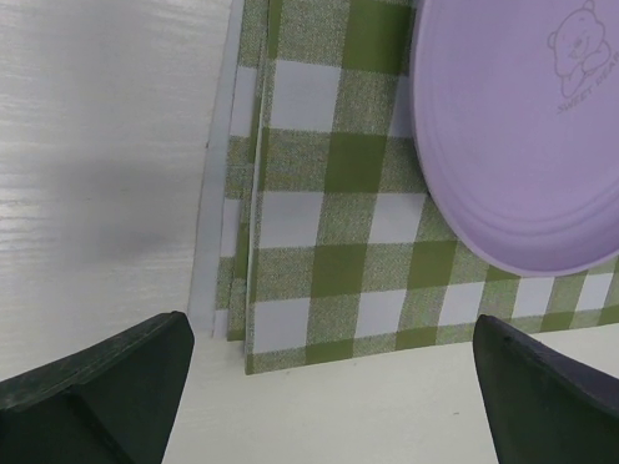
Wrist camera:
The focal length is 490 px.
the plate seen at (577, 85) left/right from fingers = right: 4.3 inches
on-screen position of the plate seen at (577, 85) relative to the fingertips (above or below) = above
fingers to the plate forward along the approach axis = 5.0 inches
